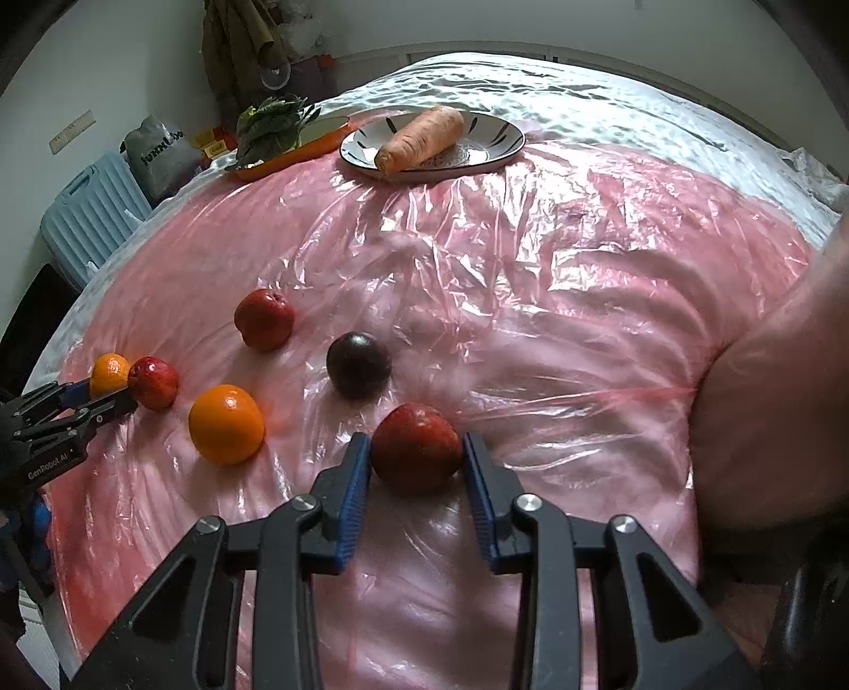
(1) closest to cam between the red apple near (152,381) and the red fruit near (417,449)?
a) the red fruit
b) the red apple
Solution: a) the red fruit
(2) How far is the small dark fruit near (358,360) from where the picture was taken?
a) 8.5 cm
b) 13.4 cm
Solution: b) 13.4 cm
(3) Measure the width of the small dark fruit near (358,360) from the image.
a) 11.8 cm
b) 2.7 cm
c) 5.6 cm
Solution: b) 2.7 cm
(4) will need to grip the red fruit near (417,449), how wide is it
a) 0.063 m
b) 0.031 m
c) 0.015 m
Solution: b) 0.031 m
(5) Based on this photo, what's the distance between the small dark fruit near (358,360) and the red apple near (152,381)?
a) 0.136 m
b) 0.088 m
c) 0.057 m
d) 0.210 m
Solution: a) 0.136 m
